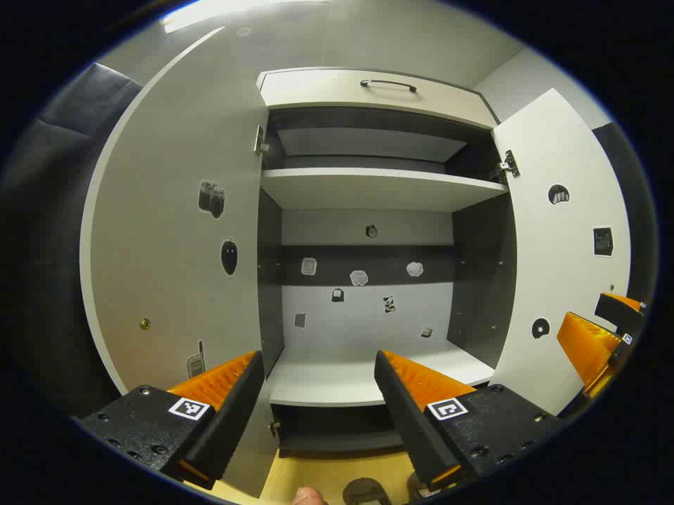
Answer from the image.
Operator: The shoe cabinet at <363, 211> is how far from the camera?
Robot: That's 59.8 cm.
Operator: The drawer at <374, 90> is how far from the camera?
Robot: That's 36.0 cm.
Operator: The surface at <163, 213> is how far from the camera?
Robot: That's 11.8 cm.
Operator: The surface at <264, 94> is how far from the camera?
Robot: That's 34.0 cm.
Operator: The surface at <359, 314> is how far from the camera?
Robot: That's 58.2 cm.
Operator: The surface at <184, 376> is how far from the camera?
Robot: That's 11.5 cm.
